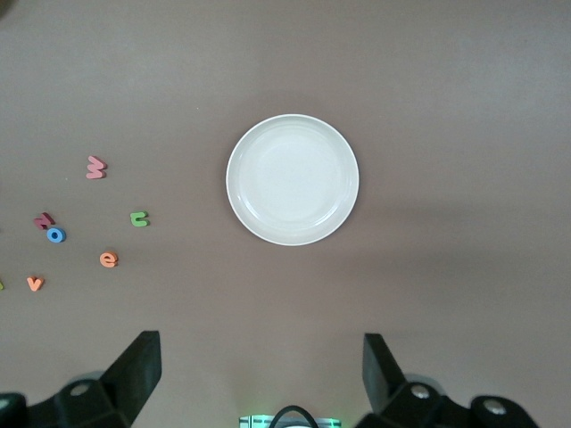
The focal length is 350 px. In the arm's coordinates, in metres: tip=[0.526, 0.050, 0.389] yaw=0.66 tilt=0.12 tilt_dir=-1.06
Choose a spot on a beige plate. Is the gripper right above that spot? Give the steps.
Beige plate: pixel (293, 179)
Spot straight below the gripper: (282, 195)
Error right in the picture: about 0.016 m
Error up in the picture: about 0.024 m
Picture right, in the arm's axes = (cos(yaw), sin(yaw)) = (cos(0.66), sin(0.66)) = (0.790, 0.613)
Picture up, in the arm's axes = (-sin(yaw), cos(yaw)) = (-0.613, 0.790)
Move = error right * picture right + error up * picture up = 0.016 * (0.790, 0.613) + 0.024 * (-0.613, 0.790) = (-0.002, 0.029) m
New position = tip + move = (0.526, 0.050) + (-0.002, 0.029) = (0.524, 0.079) m
Length of the move = sqrt((-0.002)^2 + 0.029^2) = 0.029 m
Lined up (within 0.02 m)? 0.029 >= 0.02, so no
